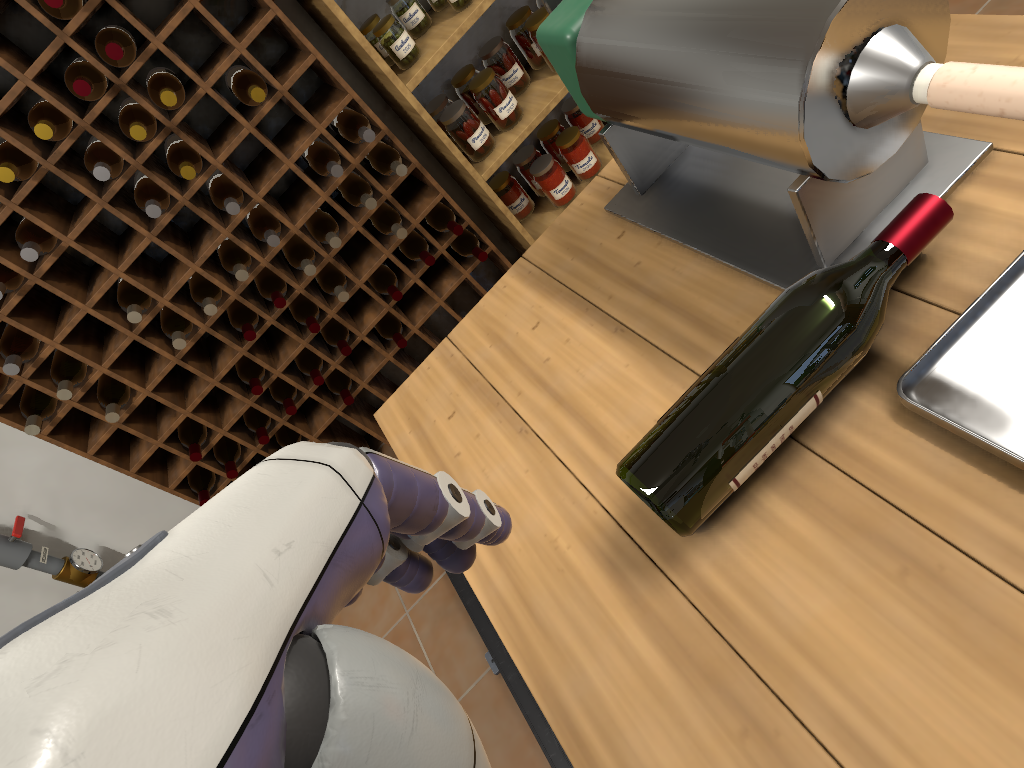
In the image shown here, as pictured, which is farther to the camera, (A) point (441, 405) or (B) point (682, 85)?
(A) point (441, 405)

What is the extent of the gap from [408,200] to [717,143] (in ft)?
4.870

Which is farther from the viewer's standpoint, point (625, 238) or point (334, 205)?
point (334, 205)

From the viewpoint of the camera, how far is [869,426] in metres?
0.440

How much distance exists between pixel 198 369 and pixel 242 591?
1.774 m

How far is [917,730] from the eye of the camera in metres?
0.343

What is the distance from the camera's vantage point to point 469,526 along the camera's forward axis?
7.41 inches

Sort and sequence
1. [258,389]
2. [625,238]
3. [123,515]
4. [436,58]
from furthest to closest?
[123,515]
[258,389]
[436,58]
[625,238]

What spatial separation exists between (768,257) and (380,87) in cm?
145.1

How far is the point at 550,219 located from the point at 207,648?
6.570ft

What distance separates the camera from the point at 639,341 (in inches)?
23.89

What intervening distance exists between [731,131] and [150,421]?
1.780 m

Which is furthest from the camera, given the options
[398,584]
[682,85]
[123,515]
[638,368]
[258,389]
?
[123,515]

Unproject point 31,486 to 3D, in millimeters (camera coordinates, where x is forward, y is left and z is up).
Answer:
(1870, 1434, -306)

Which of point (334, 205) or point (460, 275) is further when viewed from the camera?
point (460, 275)

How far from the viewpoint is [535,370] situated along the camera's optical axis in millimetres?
672

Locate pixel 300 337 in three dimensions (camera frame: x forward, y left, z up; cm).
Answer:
(175.5, 59.2, 13.0)

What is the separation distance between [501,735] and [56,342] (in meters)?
1.381

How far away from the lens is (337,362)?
184.2 cm

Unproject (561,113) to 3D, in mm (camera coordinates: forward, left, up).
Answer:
(2086, -165, 901)

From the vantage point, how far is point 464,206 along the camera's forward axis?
208.4 centimetres

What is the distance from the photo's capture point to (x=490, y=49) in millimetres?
1775

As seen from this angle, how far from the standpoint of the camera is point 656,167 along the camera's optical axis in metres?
0.696
